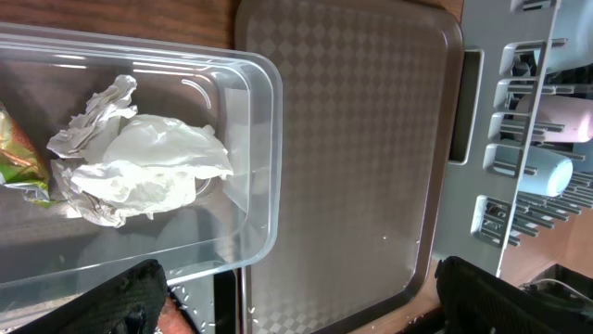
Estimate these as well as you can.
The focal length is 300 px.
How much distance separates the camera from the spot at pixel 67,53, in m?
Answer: Its depth is about 0.199 m.
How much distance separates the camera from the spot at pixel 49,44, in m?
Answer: Its depth is about 0.191 m.
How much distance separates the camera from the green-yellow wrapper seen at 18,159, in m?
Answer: Its depth is about 0.168 m.
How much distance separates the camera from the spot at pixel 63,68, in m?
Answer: Its depth is about 0.201 m.
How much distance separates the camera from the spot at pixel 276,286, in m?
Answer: Its depth is about 0.338 m.
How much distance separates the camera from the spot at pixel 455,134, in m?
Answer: Its depth is about 0.416 m.
